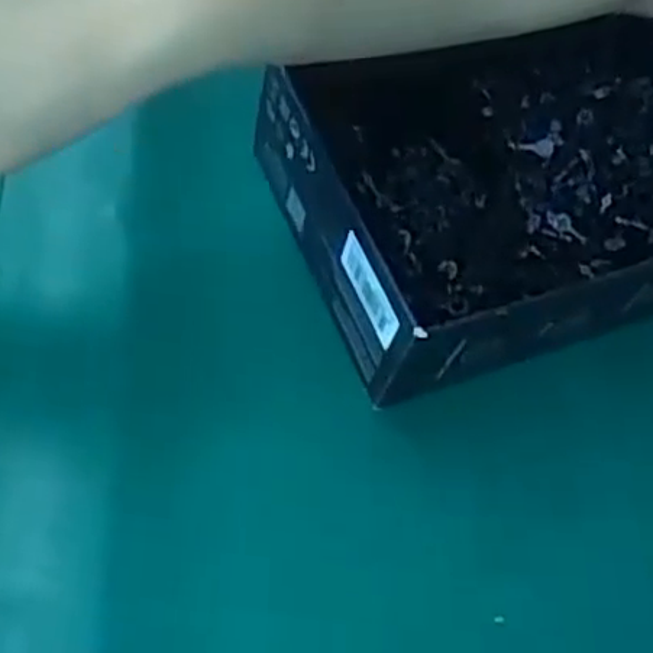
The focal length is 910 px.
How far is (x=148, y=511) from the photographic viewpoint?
1.097 feet

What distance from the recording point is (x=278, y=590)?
0.33m

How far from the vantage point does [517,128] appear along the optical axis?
388 mm

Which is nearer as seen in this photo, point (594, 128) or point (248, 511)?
point (248, 511)

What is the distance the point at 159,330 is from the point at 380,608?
12.7 cm

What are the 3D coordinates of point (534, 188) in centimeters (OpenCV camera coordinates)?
(8.3, -5.6, 37.3)

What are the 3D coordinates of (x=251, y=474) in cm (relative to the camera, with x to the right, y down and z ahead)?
(-2.8, 5.4, 34.8)

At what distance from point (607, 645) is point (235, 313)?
0.560 feet

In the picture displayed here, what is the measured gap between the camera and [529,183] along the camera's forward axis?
374 millimetres

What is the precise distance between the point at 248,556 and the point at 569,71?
237 mm

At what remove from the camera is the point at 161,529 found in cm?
33.2

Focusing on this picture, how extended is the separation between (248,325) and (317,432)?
0.05 meters

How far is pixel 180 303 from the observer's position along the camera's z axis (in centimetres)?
35.8

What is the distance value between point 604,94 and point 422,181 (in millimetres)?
101

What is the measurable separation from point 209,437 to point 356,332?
0.07 m

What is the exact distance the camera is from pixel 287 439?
353 mm

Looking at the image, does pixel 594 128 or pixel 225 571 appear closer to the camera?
pixel 225 571

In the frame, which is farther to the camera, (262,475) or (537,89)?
(537,89)

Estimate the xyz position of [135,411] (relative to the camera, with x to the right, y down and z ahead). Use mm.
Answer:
(-73, 32, 350)

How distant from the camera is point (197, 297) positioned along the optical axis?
1.175ft

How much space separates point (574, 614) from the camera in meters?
0.34
